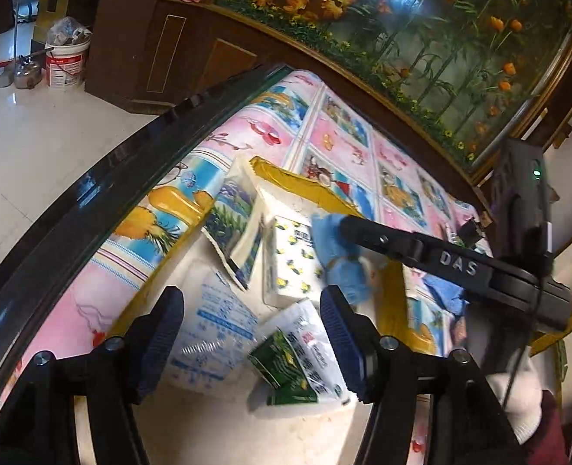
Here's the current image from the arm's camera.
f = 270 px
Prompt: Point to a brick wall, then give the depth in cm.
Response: No brick wall in this image

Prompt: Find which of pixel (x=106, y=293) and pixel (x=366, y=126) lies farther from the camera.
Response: Pixel (x=366, y=126)

